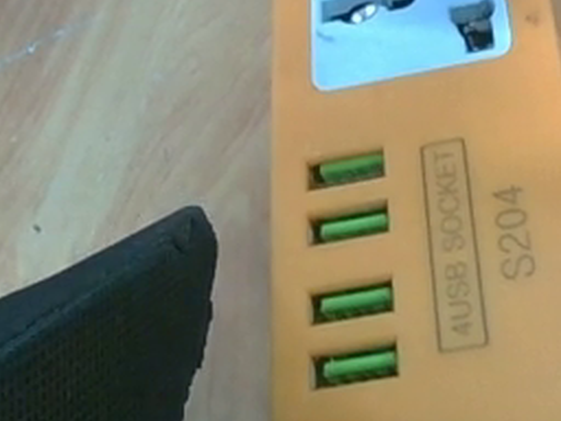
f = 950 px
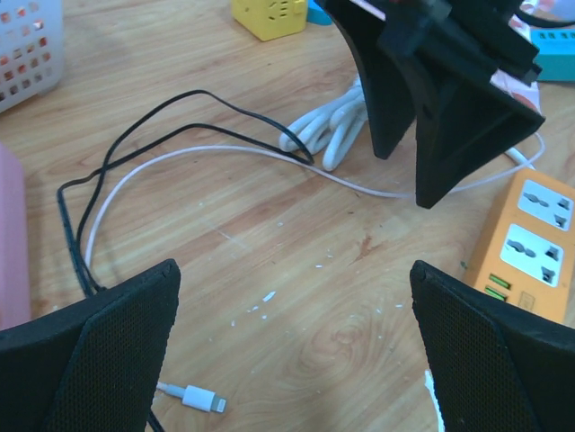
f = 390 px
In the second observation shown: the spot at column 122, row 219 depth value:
25.5 cm.
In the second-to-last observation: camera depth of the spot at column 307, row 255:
14.5 cm.
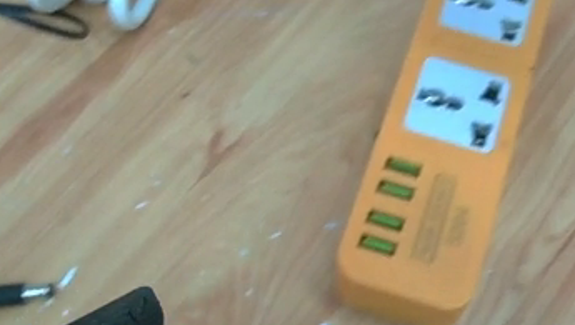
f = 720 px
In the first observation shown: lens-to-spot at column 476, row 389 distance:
12.7 cm.
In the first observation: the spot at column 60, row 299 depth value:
11.2 cm.
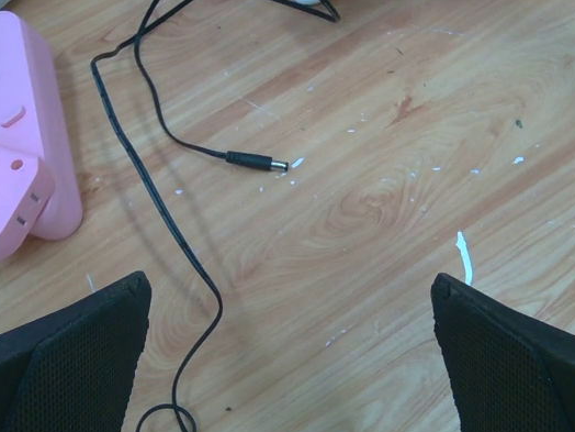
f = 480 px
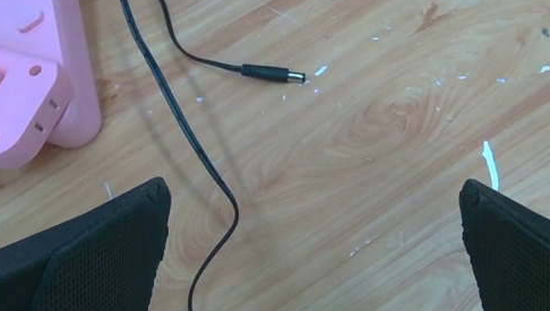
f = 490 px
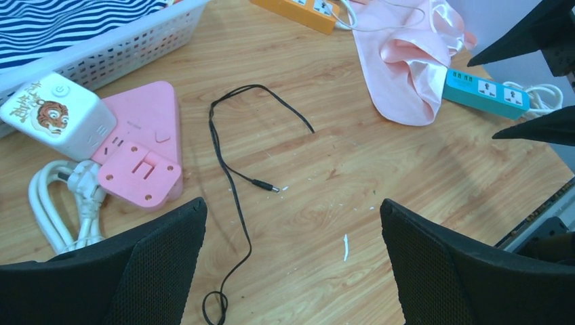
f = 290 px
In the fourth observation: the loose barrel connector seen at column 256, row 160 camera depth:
27.1 cm.
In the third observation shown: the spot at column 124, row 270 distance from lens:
27.8 cm.
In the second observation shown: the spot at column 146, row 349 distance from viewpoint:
11.7 cm.
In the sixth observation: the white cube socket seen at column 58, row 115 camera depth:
24.3 cm.
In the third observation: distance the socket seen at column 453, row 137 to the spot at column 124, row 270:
13.3 cm.
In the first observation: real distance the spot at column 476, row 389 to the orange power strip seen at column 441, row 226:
2.4 cm.
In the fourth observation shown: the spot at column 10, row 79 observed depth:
26.1 cm.
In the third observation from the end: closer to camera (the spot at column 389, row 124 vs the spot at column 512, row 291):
The spot at column 512, row 291.
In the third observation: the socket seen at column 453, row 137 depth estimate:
25.9 cm.
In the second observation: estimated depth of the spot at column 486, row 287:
21.1 cm.
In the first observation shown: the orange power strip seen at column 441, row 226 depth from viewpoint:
13.8 cm.
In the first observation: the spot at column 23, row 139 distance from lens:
22.1 cm.
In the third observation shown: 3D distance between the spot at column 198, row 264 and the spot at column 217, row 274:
0.8 cm.
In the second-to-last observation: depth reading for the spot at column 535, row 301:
9.4 cm.
